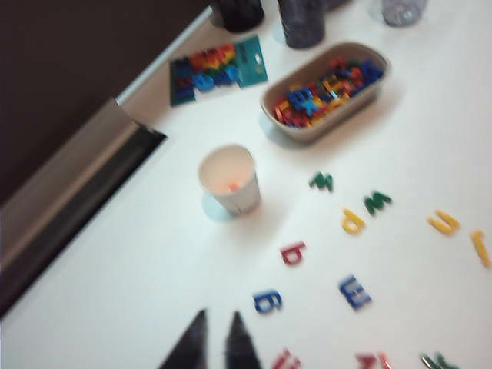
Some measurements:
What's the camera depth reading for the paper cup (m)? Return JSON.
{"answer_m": 0.456}
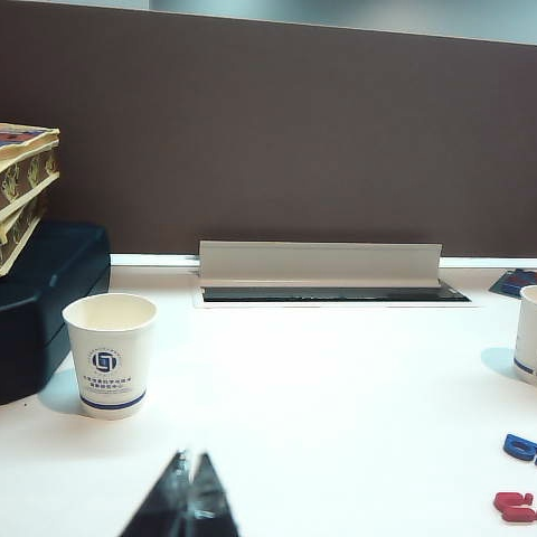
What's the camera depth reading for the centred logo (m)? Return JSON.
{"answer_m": 0.390}
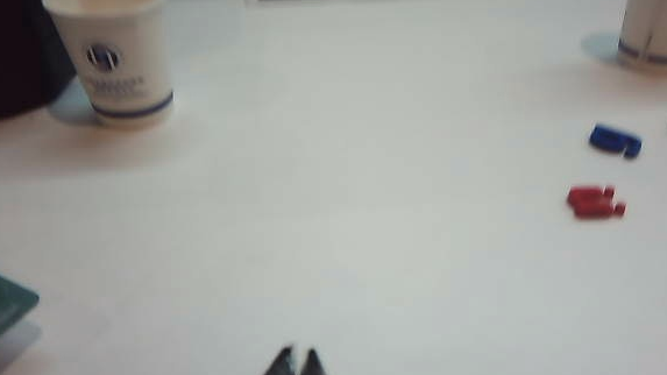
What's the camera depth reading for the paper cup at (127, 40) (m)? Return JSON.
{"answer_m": 0.327}
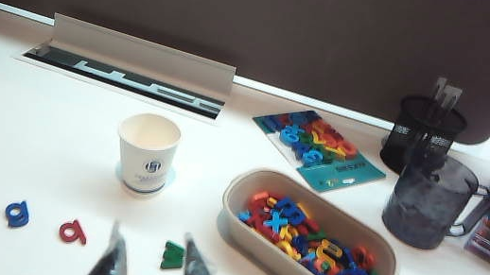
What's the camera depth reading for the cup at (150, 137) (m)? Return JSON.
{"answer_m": 0.535}
